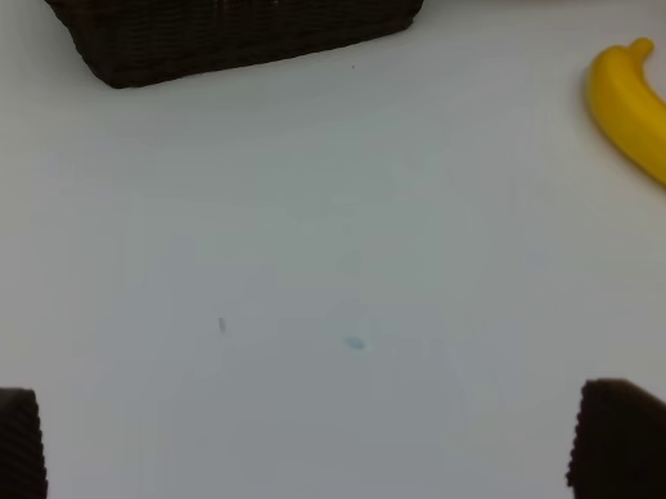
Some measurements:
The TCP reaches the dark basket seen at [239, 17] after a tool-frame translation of 28 mm to the left, 4 mm up and 376 mm forward.
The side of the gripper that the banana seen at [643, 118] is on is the right.
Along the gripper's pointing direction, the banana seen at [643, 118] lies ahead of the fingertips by 316 mm.
